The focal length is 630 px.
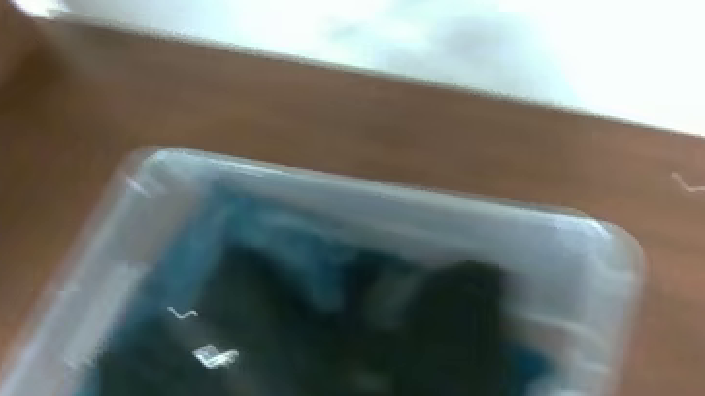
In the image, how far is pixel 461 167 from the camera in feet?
1.953

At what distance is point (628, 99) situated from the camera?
54.6cm

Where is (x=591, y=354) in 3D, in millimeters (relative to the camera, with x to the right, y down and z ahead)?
(175, 114, 448)

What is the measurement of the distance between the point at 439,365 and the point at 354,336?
2.41 inches

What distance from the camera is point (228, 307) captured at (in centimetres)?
44.1

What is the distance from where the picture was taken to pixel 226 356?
0.423 meters

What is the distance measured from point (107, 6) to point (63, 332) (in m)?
0.575

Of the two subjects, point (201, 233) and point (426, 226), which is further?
point (201, 233)

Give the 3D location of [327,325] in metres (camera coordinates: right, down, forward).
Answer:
(-0.017, 0.087, 0.425)

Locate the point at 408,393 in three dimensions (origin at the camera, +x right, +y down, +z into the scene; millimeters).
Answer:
(34, 116, 368)

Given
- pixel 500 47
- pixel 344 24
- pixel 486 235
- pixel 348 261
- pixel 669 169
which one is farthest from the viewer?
pixel 344 24

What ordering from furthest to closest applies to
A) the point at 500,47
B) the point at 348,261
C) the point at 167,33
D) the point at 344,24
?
the point at 167,33, the point at 344,24, the point at 500,47, the point at 348,261

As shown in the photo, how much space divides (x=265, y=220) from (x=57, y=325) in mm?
178

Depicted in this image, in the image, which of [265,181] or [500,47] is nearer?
[265,181]

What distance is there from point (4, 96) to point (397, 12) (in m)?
0.634

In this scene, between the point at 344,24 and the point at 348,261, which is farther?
the point at 344,24

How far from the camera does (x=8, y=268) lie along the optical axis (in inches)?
28.30

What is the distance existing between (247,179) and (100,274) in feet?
0.466

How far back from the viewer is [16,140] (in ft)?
2.810

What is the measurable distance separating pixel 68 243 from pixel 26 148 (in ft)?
0.681

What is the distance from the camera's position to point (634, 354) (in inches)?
17.73

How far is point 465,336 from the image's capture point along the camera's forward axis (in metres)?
0.386

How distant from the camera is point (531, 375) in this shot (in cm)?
39.0
